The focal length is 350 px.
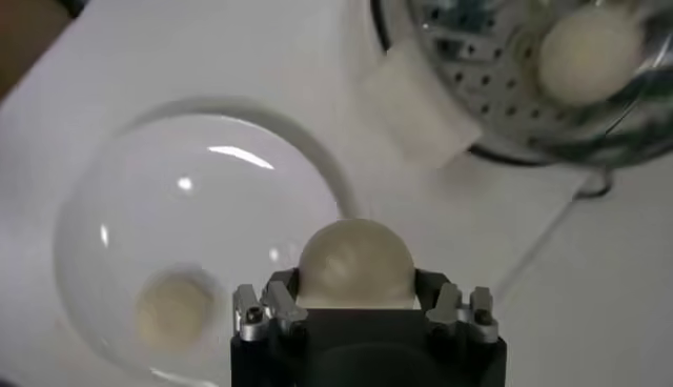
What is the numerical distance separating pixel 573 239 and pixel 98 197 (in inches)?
25.61

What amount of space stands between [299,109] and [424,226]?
0.228m

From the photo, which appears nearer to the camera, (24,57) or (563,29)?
(563,29)

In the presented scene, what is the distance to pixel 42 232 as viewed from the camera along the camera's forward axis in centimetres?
39.0

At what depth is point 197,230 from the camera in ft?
1.380

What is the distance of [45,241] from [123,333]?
0.464ft

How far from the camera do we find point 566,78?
276 millimetres

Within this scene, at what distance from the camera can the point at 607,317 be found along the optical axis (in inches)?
21.97

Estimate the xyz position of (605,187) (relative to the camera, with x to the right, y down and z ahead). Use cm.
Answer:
(40.0, -1.1, 51.6)

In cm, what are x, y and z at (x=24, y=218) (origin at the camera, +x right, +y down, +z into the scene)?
(-35.6, 2.6, 38.5)

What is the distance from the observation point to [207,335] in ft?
1.460

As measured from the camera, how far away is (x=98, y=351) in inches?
16.58

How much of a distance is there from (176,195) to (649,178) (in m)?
0.685

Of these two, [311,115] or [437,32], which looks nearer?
[437,32]

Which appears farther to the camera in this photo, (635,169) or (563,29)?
(635,169)

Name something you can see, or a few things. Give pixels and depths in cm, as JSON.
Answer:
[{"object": "held baozi", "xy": [354, 264], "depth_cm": 21.0}]

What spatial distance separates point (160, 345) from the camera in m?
0.429

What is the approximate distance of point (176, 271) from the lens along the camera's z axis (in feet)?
1.391
